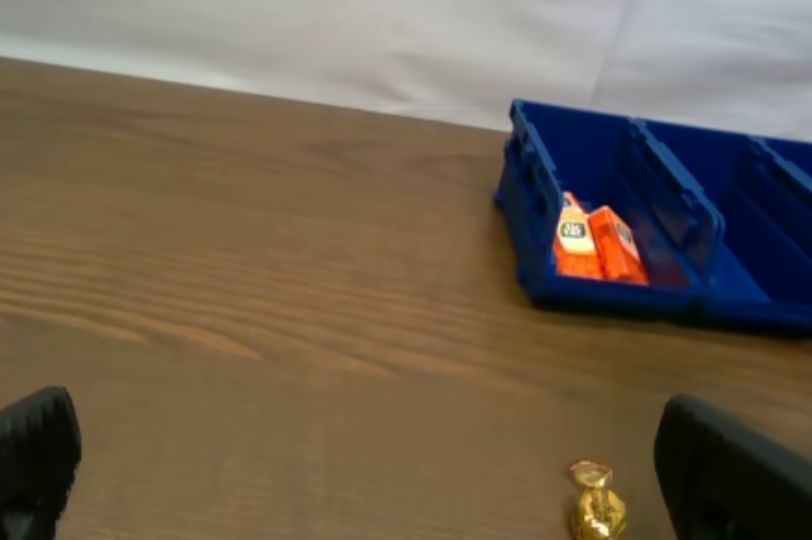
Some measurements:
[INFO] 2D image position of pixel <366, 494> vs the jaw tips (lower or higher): Lower
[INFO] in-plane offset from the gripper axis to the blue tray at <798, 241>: Right: 0.281 metres, down: 0.125 metres
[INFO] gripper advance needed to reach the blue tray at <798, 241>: 0.298 metres
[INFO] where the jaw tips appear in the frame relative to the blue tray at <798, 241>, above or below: Below
